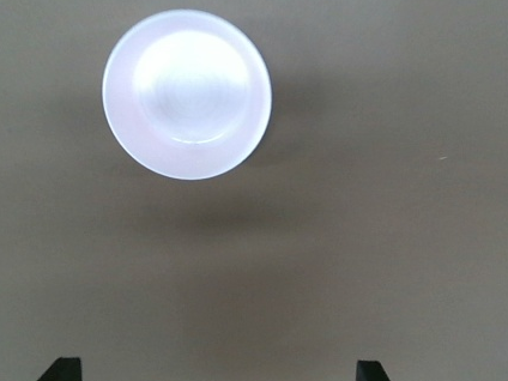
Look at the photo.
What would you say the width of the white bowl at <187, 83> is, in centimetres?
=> Maybe 13.2 centimetres.
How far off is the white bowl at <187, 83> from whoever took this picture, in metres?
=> Around 0.376 metres.
